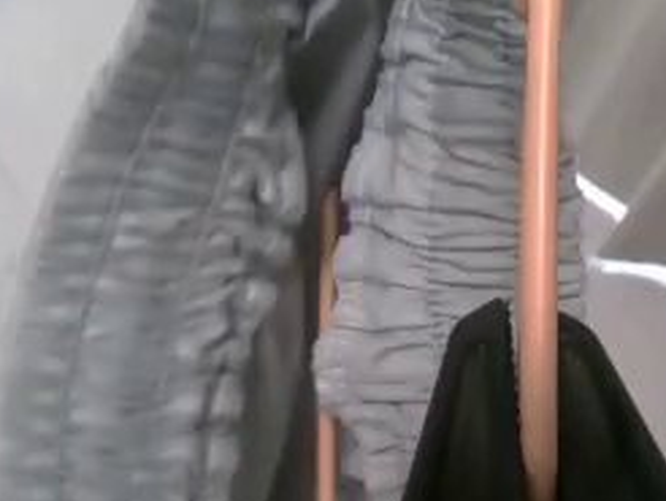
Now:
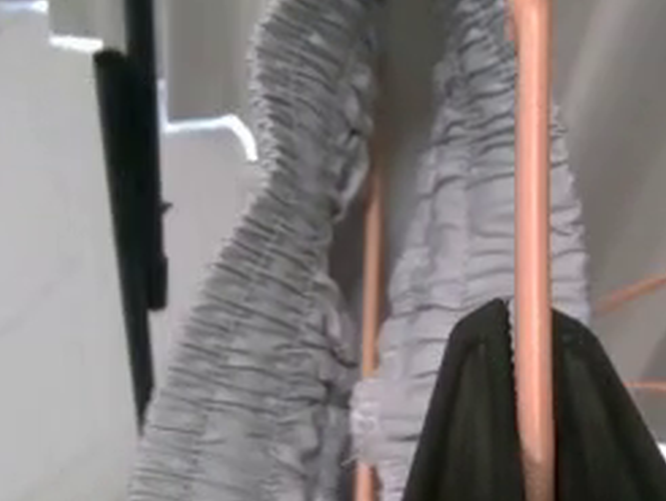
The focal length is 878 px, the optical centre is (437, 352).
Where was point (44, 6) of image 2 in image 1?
out of view
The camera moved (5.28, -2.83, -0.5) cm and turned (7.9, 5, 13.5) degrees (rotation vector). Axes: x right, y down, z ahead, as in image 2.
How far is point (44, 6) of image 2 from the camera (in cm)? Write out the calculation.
Same point in image 1: out of view, so can't triangulate
Depth: about 179.2 cm
